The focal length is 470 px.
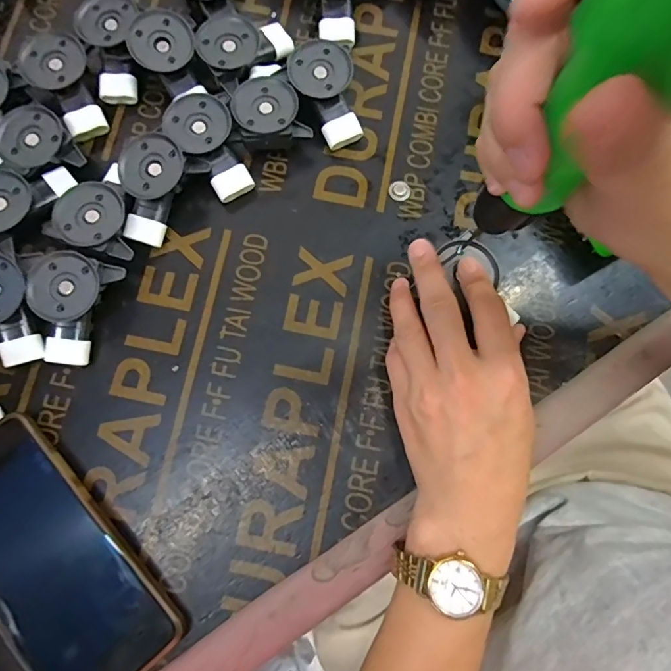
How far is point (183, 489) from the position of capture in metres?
0.283

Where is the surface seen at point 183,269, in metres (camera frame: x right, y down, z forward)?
(-0.101, -0.044, 0.312)

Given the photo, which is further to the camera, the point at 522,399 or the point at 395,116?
the point at 395,116

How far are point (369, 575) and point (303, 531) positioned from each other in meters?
0.045

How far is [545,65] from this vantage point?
14.0 cm

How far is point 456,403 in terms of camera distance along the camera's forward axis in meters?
0.237

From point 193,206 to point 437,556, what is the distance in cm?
26.7

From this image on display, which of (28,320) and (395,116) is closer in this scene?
(28,320)

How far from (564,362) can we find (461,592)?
6.18 inches

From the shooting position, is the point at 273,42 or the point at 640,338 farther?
the point at 273,42

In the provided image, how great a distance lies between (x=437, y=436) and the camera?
24.2 centimetres

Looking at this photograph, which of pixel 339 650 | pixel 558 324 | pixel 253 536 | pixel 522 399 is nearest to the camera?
pixel 522 399

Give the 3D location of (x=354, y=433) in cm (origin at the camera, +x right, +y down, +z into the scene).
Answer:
(1.2, 6.2, 29.3)

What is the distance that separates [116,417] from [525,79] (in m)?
0.278

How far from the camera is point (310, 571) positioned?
0.270 meters

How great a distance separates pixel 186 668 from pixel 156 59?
375 millimetres

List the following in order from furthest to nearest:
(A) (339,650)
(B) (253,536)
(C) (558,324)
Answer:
(A) (339,650) → (C) (558,324) → (B) (253,536)

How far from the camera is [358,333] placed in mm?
306

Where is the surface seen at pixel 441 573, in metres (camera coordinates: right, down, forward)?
(0.052, 0.118, 0.232)

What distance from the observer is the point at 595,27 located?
131mm

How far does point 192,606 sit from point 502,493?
0.187 metres

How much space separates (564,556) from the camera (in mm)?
296

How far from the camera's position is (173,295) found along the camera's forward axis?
30.9 centimetres
